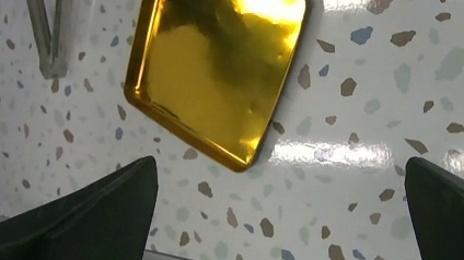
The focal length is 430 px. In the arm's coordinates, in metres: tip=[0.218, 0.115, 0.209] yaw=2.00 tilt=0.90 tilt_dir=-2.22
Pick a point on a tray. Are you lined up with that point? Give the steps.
Tray: at (218, 30)
Where the gripper would land if it went straight down: (421, 114)
Error right in the image ≈ -0.185 m
Error up in the image ≈ 0.068 m
Image right, in the arm's axes = (cos(yaw), sin(yaw)) = (cos(2.00), sin(2.00)) = (-0.416, 0.909)
Image up, in the arm's axes = (-sin(yaw), cos(yaw)) = (-0.909, -0.416)
Move = error right × image right + error up × image up = -0.185 × (-0.416, 0.909) + 0.068 × (-0.909, -0.416) = (0.015, -0.196) m
Goal = tip + move = (0.218, 0.115) + (0.015, -0.196) = (0.233, -0.081) m
Distance to move = √(0.015² + (-0.196)²) = 0.197 m
Lined up (within 0.02 m)? 0.197 ≥ 0.02, so no
